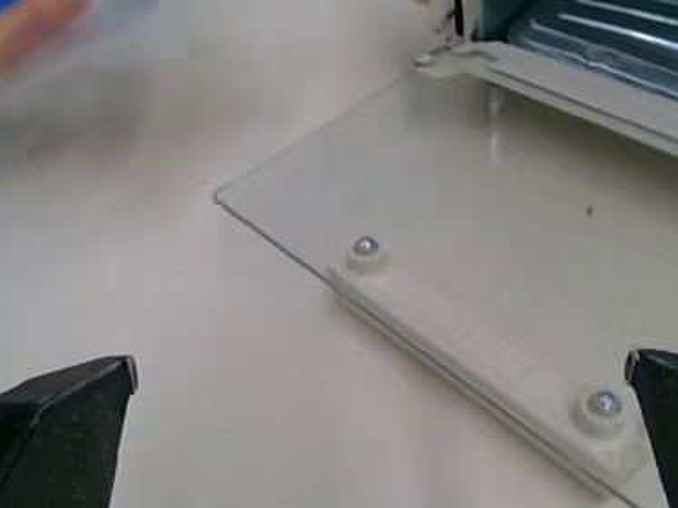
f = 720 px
How far away does the surface at x=391, y=141 sit from the point where this was shot?
1: 8.7 cm
2: 34.6 cm
3: 17.4 cm
4: 69.1 cm
2

In this picture, how far from the camera is the surface at x=183, y=108?
1: 40.6 cm
2: 20.1 cm
3: 10.0 cm
1

Next: the surface at x=426, y=441 or the surface at x=205, y=247, which is closer to the camera?
1: the surface at x=426, y=441
2: the surface at x=205, y=247
1

